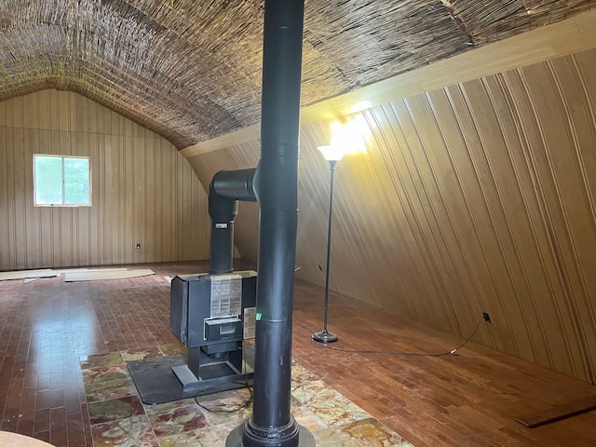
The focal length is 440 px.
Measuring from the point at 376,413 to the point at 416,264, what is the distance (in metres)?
1.87

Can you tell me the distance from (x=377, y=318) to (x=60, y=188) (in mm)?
6356

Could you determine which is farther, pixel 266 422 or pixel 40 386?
pixel 40 386

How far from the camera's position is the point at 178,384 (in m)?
3.10

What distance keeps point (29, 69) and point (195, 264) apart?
431cm

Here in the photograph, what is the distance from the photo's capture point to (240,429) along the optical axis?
2475mm

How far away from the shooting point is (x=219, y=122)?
6.05 metres

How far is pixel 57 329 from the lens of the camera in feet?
14.4

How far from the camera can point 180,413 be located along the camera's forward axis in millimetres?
2734

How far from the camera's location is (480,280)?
3719mm

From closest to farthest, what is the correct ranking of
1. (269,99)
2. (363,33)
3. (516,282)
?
(269,99) < (363,33) < (516,282)

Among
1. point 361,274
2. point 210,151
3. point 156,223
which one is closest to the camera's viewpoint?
point 361,274

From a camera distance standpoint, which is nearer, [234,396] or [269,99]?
[269,99]

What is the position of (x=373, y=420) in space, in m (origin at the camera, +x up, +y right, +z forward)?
(-1.18, 0.46, 2.67)

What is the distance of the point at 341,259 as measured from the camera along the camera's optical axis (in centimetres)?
558

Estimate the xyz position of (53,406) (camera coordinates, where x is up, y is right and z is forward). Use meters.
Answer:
(-1.14, -1.53, 2.77)

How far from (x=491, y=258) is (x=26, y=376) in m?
3.59

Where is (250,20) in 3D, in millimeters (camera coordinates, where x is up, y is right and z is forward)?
(1557, -362, 3414)

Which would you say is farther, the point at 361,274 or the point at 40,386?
the point at 361,274

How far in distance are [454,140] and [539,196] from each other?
65cm

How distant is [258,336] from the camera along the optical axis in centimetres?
221

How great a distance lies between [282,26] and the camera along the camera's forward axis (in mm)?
2020

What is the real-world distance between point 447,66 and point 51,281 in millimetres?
6448
